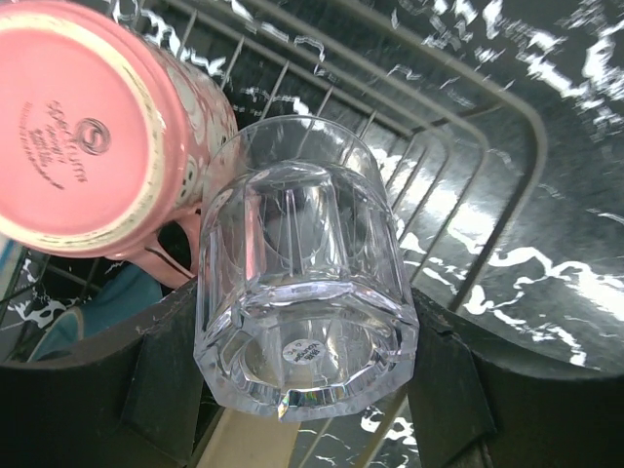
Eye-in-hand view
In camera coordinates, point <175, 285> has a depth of 196 millimeters.
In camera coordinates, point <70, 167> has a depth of 129 millimeters.
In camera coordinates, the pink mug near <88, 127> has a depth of 126 millimeters.
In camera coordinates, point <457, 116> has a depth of 258 millimeters.
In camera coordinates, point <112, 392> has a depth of 63 millimeters.
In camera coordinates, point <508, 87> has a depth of 254 millimeters.
